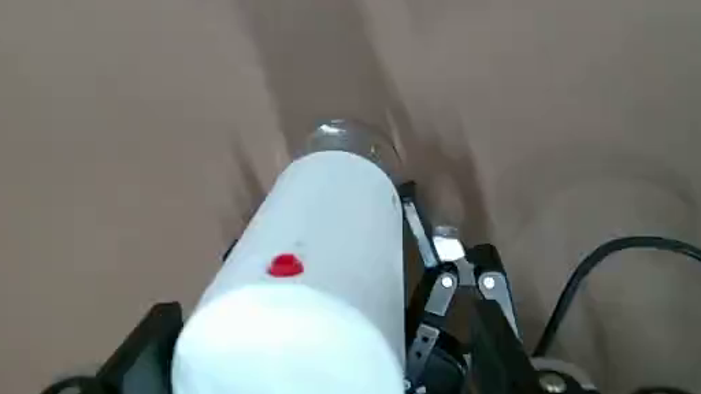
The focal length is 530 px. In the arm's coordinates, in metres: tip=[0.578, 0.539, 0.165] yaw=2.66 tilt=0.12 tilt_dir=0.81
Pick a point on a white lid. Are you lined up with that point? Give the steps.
White lid: pixel (318, 297)
Going straight down, the gripper lands at: (331, 306)
Gap right in the picture: about 0.000 m
Gap up in the picture: about 0.021 m
Picture right, in the arm's axes = (cos(yaw), sin(yaw)) = (cos(2.66), sin(2.66)) = (-0.886, 0.463)
Picture up, in the arm's axes = (-sin(yaw), cos(yaw)) = (-0.463, -0.886)
Move = gap right * picture right + gap up * picture up = 0.000 * (-0.886, 0.463) + 0.021 * (-0.463, -0.886) = (-0.010, -0.019) m
Goal = tip + move = (0.578, 0.539) + (-0.010, -0.019) = (0.568, 0.520) m
Length of the move = sqrt((-0.010)^2 + (-0.019)^2) = 0.021 m
Lined up (within 0.02 m)? 0.021 >= 0.02, so no
